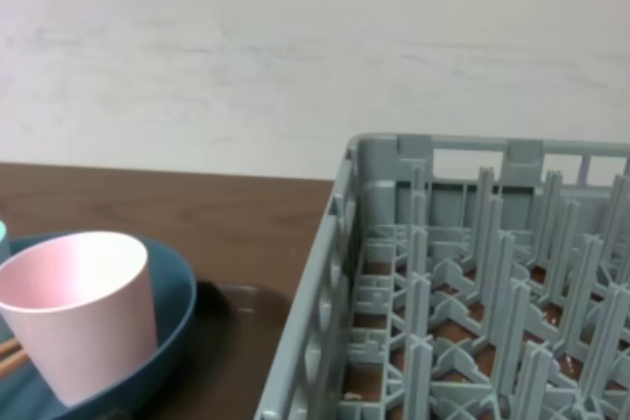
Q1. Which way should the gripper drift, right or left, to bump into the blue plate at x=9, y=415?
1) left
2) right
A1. 1

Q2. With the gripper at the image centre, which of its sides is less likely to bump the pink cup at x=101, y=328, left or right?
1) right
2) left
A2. 1

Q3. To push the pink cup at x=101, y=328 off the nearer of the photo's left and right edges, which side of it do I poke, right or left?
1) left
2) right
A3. 2

